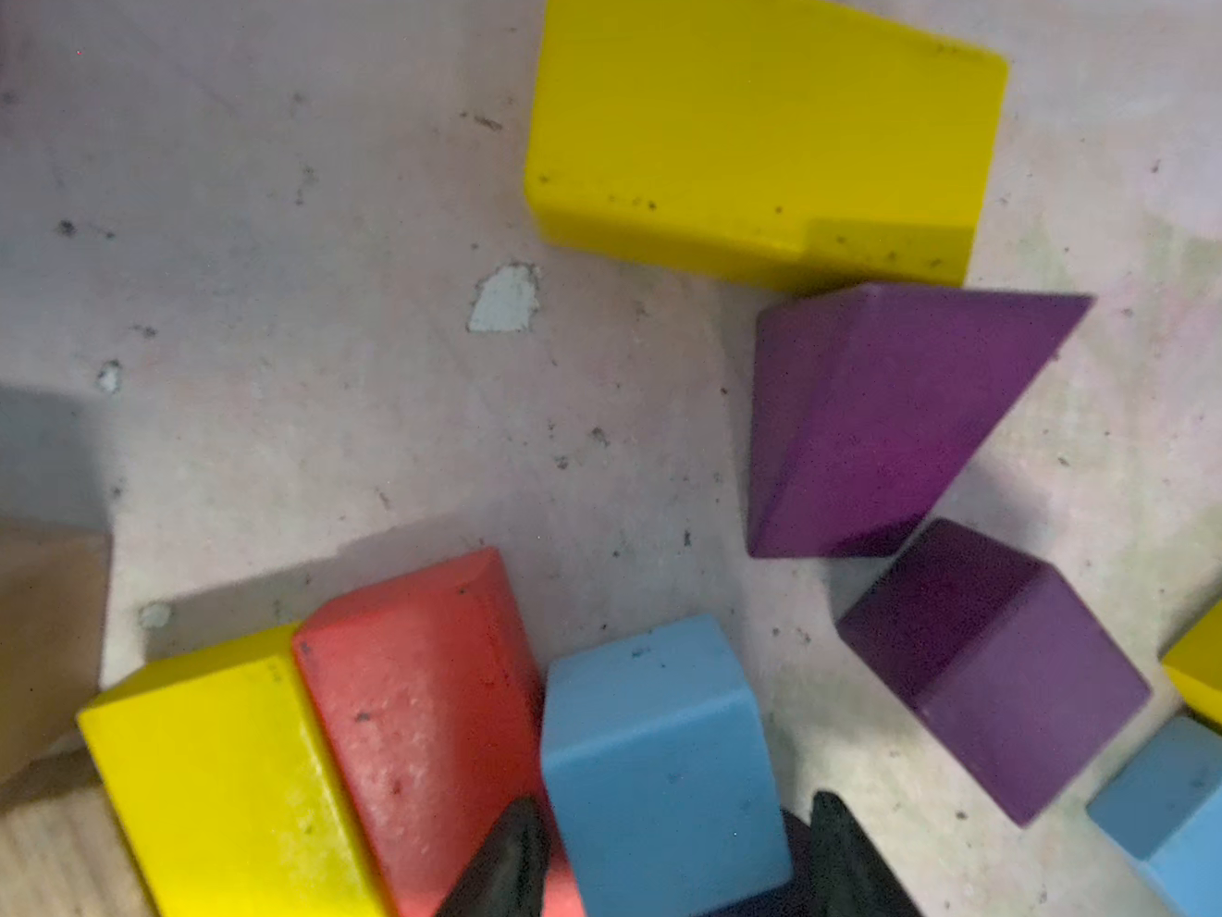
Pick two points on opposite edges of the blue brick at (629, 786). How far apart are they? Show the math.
Actual span ≈ 2.9 cm
Edge pixels: (554, 810), (765, 745)
Span in the image = sqrt((765 - 554)^2 + (810 - 745)^2) = 221 px
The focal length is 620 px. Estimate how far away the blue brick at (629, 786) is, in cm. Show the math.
Distance from the camera = focal length * actual span / span in the image = 620 * 2.9 / 221 = 8.1 cm
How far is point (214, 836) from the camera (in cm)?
8.8
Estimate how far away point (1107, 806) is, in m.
0.125
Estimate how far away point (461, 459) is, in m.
0.099
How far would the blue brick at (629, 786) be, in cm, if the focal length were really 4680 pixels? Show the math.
Distance from the camera = focal length * actual span / span in the image = 4680 * 2.9 / 221 = 61.4 cm
